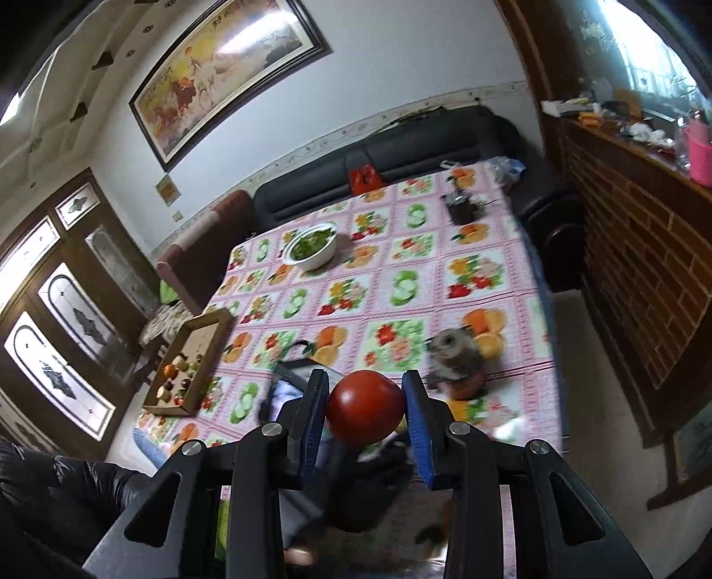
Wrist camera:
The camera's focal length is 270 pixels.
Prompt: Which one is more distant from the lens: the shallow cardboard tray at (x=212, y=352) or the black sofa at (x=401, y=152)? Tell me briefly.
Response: Looks like the black sofa.

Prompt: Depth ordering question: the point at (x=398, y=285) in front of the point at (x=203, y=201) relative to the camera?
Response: yes

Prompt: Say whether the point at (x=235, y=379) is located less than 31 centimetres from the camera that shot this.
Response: no

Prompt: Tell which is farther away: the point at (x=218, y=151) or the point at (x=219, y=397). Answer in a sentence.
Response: I'd go with the point at (x=218, y=151).

